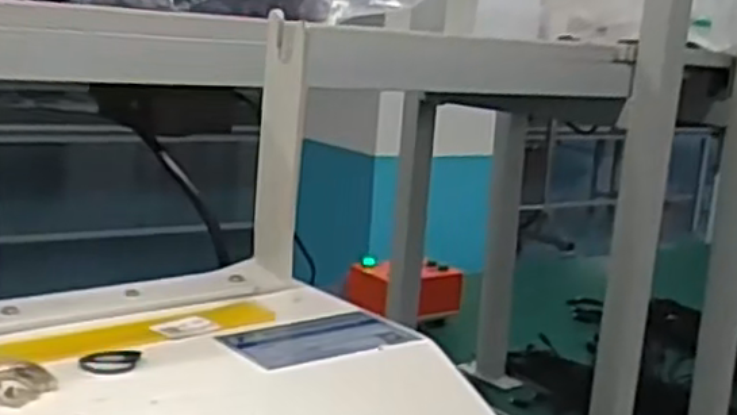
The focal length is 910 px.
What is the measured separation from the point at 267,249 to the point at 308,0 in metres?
0.261

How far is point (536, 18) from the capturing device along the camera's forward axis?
3.181 feet

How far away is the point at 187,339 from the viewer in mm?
475

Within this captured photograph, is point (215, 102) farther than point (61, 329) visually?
Yes

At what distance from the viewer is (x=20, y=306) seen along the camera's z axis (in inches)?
19.75

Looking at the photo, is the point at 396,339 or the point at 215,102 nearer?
the point at 396,339

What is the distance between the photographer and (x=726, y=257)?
91.5 centimetres

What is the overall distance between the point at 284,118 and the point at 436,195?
829 mm

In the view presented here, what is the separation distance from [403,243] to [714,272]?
0.352 metres

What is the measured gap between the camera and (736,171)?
91.3 centimetres

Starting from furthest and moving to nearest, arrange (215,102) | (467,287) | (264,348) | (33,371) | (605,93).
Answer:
1. (467,287)
2. (605,93)
3. (215,102)
4. (264,348)
5. (33,371)

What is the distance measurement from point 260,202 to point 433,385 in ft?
0.590

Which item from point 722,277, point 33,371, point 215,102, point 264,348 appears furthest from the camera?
point 722,277

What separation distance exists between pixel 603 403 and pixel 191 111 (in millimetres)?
470

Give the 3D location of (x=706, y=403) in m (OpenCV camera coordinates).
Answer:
(0.353, 0.205, 0.938)

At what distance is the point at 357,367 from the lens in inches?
18.18

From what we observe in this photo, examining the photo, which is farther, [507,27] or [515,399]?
[515,399]

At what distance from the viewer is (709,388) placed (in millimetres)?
939

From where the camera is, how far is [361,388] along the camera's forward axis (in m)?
0.453

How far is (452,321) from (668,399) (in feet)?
1.535

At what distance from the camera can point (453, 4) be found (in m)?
1.049

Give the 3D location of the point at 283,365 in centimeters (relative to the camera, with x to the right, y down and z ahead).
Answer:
(-4.3, 7.9, 45.2)

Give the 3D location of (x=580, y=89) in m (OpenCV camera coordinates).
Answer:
(0.197, -0.109, 0.845)
